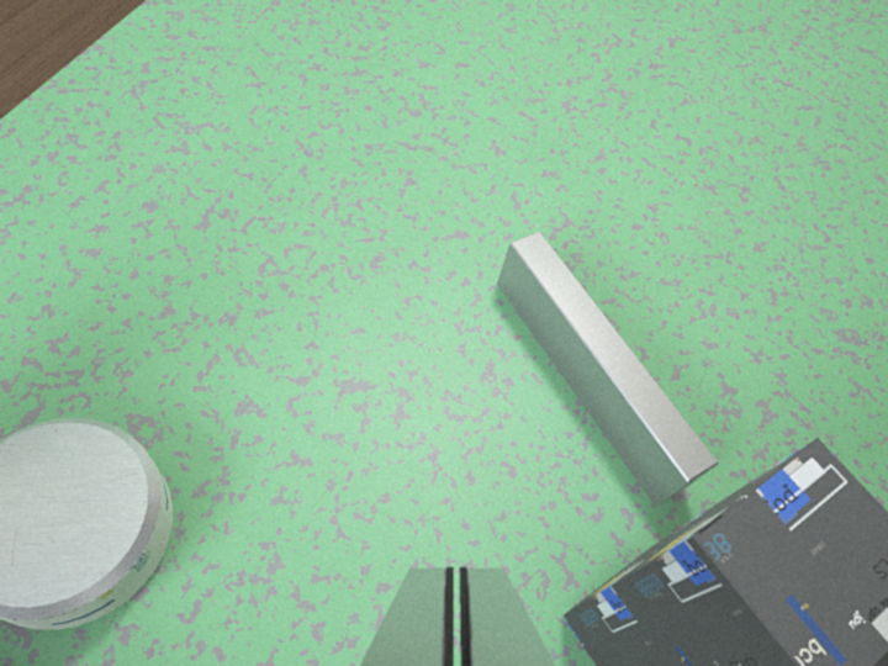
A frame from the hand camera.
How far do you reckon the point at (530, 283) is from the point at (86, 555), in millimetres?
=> 245 mm
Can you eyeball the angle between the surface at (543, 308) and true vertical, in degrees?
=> 0 deg
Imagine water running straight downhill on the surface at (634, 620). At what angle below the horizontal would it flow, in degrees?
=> 90 deg
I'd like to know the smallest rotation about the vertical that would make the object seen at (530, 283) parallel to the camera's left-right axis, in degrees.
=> 60 deg
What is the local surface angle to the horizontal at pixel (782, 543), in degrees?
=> 0 deg
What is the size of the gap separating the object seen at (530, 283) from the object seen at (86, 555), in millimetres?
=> 207 mm
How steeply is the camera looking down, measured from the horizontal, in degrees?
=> 59 deg
